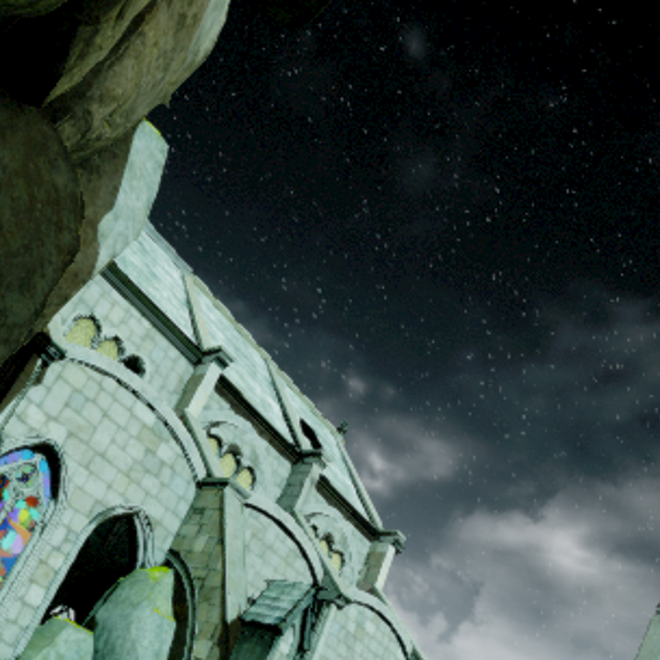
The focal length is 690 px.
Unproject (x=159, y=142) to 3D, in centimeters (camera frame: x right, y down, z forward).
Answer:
(-327, -341, 1352)

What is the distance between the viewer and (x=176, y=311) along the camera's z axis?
24305 mm

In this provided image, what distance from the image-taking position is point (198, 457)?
58.2 ft

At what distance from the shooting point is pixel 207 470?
18.0 meters

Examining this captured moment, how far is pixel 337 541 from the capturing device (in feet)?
88.8

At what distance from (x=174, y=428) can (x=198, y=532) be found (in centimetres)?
275

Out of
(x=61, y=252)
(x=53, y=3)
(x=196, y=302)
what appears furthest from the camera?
(x=196, y=302)

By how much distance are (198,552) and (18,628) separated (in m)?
4.46

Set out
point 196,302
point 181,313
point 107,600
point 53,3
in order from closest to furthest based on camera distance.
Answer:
point 53,3 → point 107,600 → point 181,313 → point 196,302

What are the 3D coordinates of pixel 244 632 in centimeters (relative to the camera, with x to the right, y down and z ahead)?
(-171, 609, 1306)

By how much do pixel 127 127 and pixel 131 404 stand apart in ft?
22.9

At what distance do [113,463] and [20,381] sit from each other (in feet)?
10.4

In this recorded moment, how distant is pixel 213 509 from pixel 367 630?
29.8 ft

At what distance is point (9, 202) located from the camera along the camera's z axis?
7.63 metres

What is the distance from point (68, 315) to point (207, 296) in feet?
35.7

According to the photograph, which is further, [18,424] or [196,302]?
[196,302]

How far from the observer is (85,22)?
6860 mm

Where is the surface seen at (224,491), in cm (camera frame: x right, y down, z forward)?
(-266, 408, 1685)

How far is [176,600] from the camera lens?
1551 centimetres

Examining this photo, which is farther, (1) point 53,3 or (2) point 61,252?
(2) point 61,252

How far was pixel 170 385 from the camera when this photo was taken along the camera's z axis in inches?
855

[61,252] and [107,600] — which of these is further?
[107,600]

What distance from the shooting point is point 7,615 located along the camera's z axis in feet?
42.6
